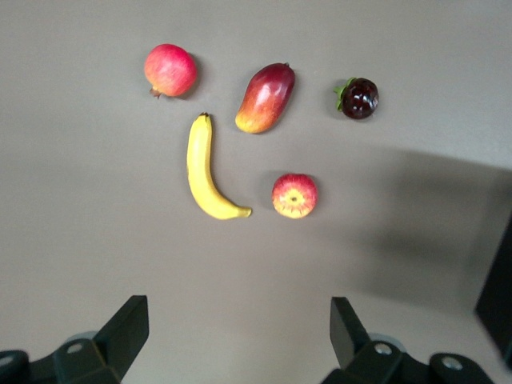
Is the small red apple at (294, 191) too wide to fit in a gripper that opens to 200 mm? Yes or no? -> No
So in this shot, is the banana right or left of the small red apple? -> Left
